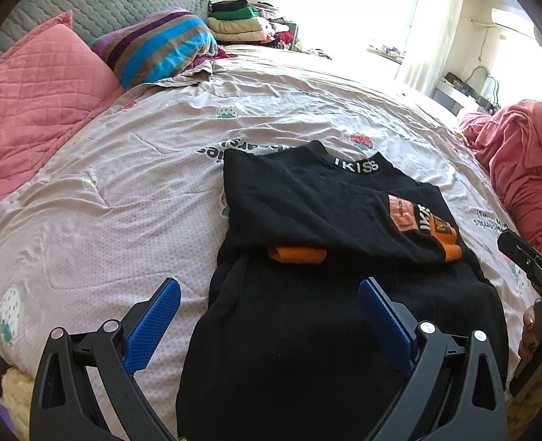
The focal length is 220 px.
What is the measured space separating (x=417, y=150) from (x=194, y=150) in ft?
1.763

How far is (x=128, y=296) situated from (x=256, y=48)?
5.309 feet

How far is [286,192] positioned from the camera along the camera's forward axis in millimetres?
246

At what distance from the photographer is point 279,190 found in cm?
24.5

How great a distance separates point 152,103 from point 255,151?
12.51 inches

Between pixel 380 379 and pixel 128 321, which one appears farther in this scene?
pixel 380 379

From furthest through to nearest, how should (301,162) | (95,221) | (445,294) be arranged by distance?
(301,162) → (95,221) → (445,294)

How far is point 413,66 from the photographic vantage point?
71.22 inches

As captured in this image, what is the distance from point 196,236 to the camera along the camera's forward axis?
0.218 m

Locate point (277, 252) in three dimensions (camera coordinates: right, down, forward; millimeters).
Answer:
(6, 28, 193)

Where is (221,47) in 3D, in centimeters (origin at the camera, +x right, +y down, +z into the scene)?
(-32.6, -116.6, 111.8)

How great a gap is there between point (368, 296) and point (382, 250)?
13.3 centimetres

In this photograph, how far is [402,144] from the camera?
469mm

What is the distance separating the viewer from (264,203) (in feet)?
0.742

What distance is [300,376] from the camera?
13.0 centimetres

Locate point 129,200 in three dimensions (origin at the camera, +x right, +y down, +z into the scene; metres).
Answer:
(-0.179, -0.025, 0.238)

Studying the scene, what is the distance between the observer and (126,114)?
1.228 ft

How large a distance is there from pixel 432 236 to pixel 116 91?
0.822 m

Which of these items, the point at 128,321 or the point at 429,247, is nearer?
the point at 128,321

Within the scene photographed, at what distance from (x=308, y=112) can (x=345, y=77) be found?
28.05 inches

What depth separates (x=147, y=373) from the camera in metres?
0.121

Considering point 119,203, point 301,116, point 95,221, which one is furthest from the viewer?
point 301,116

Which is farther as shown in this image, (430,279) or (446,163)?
(446,163)
